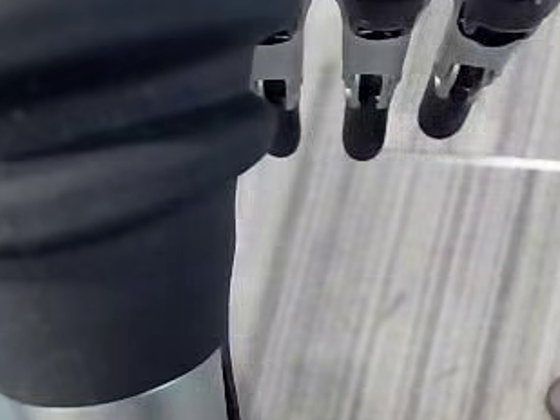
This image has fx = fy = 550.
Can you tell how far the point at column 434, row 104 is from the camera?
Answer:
17.7 centimeters or so.
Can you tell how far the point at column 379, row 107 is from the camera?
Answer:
17.0 centimeters or so.
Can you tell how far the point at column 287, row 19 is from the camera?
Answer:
6.5 centimeters or so.
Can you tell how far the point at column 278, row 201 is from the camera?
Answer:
73.6 centimeters or so.
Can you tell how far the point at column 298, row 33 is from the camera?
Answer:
13.6 centimeters or so.
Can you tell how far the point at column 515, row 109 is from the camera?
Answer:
64.0 centimeters or so.
